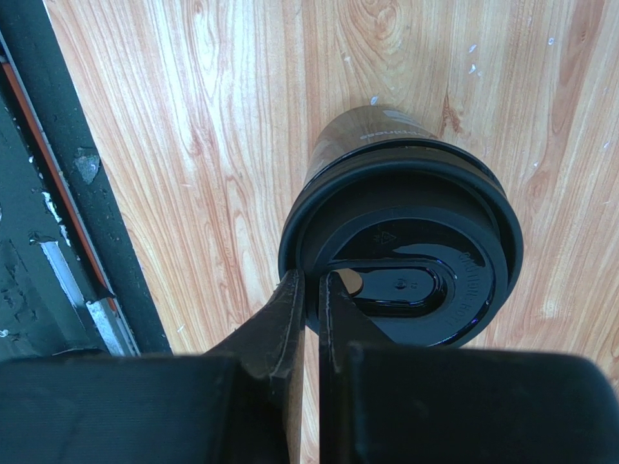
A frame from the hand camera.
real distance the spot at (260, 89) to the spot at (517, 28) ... 135 millimeters
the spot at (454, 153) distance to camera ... 145 millimeters
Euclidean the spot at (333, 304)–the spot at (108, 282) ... 257 millimeters
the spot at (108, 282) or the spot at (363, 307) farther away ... The spot at (108, 282)
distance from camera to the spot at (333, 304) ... 106 millimeters
